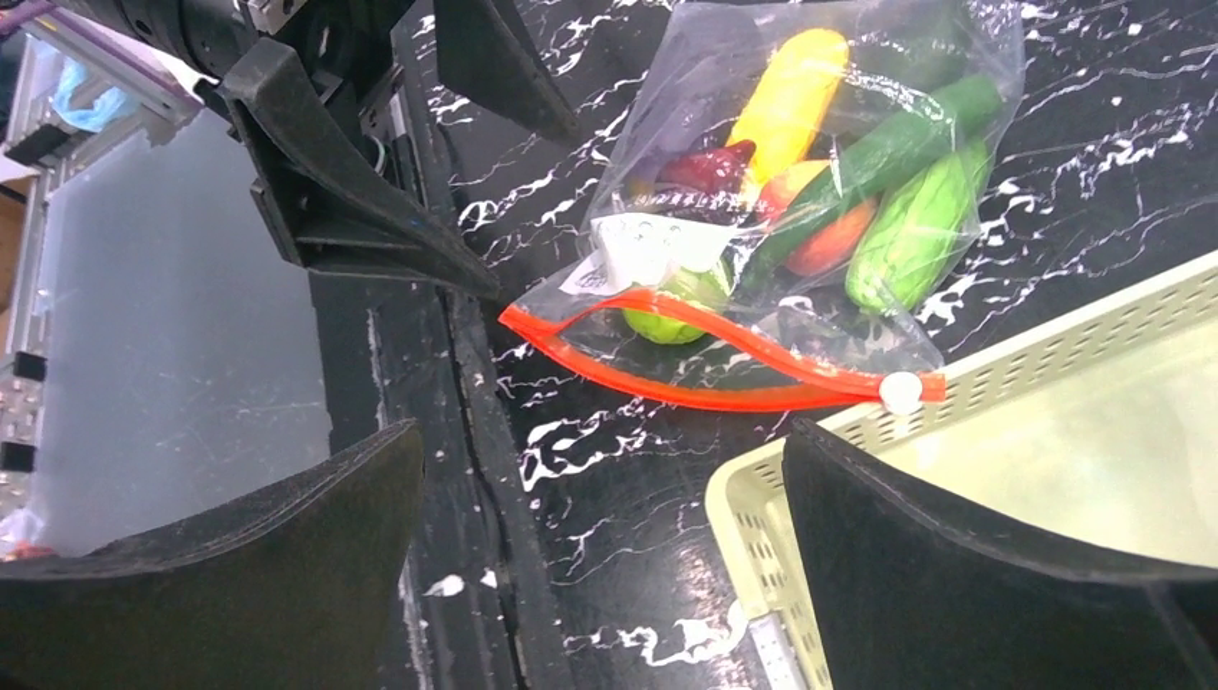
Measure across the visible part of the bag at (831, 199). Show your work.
Actual size ~ 21.1 cm
Edges: (617, 145), (976, 237)
Apparent size = sqrt((976 - 617)**2 + (237 - 145)**2) = 371 px
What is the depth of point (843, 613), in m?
0.111
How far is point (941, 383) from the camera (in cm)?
25.1
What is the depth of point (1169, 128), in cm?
33.3
